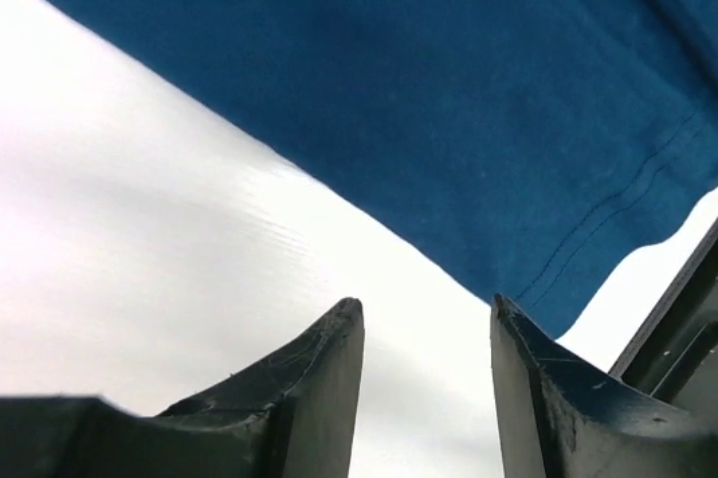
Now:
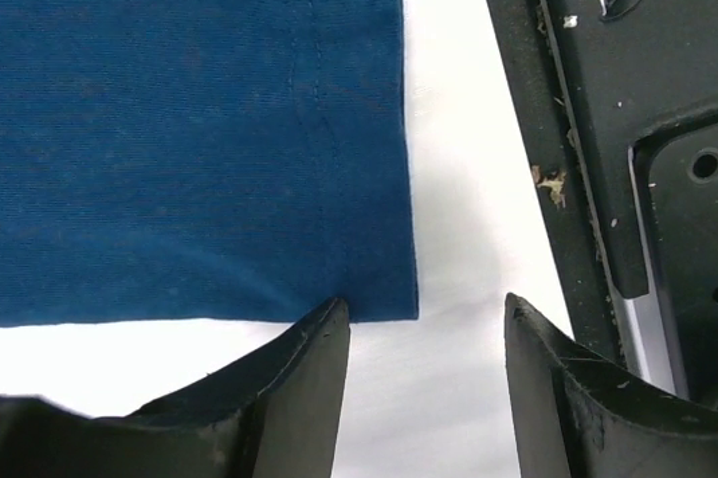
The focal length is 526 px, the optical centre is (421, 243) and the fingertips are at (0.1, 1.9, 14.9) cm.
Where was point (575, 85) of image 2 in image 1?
[717, 275]
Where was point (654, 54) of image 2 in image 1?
out of view
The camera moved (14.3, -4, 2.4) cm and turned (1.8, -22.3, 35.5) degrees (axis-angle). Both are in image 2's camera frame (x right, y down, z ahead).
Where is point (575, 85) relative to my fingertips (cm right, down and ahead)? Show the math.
In image 1: (717, 275)
Lens distortion: small
Corrected for the turn = (717, 275) rotated by (-1.8, 22.3, -35.5) degrees = (1015, -18)
Parallax in x = 1015 - 575 = 440 px
Pixels from centre = 1015 - 421 = 594 px
Depth = (focal length · move right - pixels from centre · move ahead) / parallax = (526 · 14.3 - 594 · 2.4) / 440 = (7521.8 - 1425.6) / 440 = 6096.2 / 440 = 13.9 cm
Right of the camera = (x - centre x) · depth / focal length = (575 - 421) · 13.9 / 526 = 4.1 cm
Down from the camera = (y - centre y) · depth / focal length = (85 - 243) · 13.9 / 526 = -4.2 cm
From the fingertips = (right, down, depth) - fingertips = (4.1, -4.2, 13.9) - (0.1, 1.9, 14.9) = (4.0, -6.1, -1.0) cm
Would closing now pinch that exact spot? no
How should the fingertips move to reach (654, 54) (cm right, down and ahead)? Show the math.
In image 1: out of view, so can't triangulate
Estimated depth ≈ 13.0 cm
Right of the camera = (x - centre x) · depth / focal length = (654 - 421) · 13.0 / 526 = 5.8 cm
Down from the camera = (y - centre y) · depth / focal length = (54 - 243) · 13.0 / 526 = -4.7 cm
From the fingertips = (right, down, depth) - fingertips = (5.8, -4.7, 13.0) - (0.1, 1.9, 14.9) = (5.7, -6.6, -1.9) cm
Would closing now pinch that exact spot? no
